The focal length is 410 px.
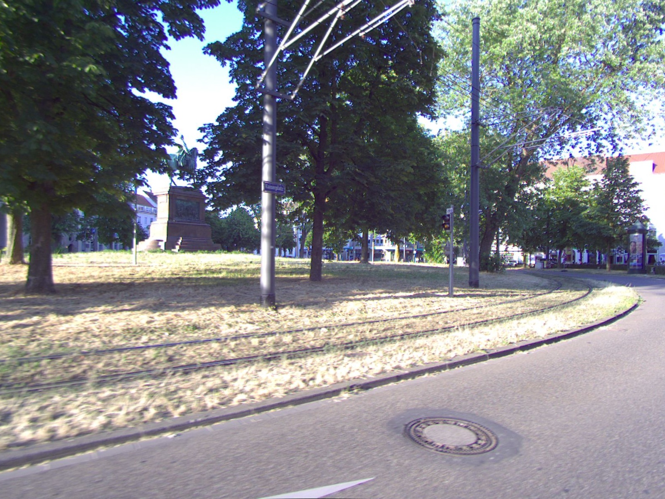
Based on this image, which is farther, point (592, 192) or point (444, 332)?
point (592, 192)

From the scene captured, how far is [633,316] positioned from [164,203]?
34.8 m

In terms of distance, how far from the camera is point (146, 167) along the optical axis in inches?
400

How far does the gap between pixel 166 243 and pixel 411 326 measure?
30.8 meters

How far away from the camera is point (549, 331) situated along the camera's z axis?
8.35 metres

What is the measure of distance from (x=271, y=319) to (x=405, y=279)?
9915 mm

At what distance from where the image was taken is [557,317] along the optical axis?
10.1m

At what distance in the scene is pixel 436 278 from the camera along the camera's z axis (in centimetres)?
1911

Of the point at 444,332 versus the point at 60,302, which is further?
the point at 60,302

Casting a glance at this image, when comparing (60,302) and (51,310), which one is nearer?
(51,310)

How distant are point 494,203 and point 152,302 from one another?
75.4ft

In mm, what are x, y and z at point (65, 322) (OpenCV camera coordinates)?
(-4851, 1267, 7246)

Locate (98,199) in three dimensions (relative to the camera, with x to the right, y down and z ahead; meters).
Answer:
(-5.92, -1.22, 10.14)

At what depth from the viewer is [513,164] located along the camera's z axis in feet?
92.2

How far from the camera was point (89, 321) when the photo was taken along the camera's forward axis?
7456 millimetres

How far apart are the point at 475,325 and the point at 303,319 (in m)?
3.77

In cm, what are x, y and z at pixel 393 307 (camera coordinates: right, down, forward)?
(168, 154, 1131)

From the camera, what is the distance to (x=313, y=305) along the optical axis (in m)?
10.4

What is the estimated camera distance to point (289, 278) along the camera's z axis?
15764mm

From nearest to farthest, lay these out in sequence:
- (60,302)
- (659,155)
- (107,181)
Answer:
(60,302) → (107,181) → (659,155)

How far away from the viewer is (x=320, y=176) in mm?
13645

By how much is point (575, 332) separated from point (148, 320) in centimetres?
869

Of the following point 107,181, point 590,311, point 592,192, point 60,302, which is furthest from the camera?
point 592,192
